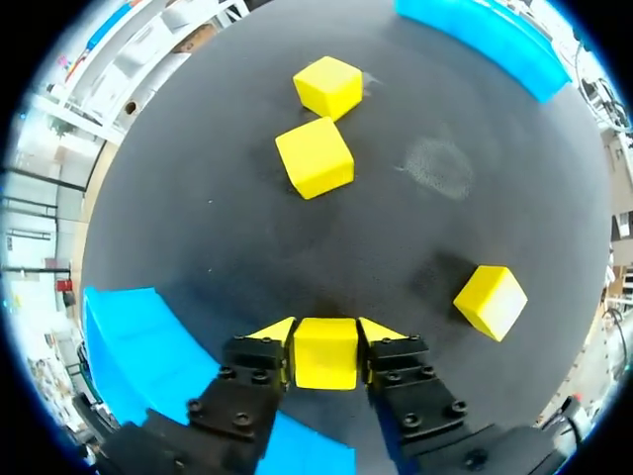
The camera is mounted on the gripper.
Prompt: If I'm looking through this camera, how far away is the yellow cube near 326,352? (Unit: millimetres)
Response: 92 millimetres

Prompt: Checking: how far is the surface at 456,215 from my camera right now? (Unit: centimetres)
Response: 11.0 centimetres

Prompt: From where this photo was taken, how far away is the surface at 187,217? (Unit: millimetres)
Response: 130 millimetres

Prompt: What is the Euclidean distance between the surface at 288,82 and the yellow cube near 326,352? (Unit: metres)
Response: 0.188 metres

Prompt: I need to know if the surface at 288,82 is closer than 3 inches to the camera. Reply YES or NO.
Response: NO

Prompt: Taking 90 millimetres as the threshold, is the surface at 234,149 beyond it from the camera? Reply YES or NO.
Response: YES

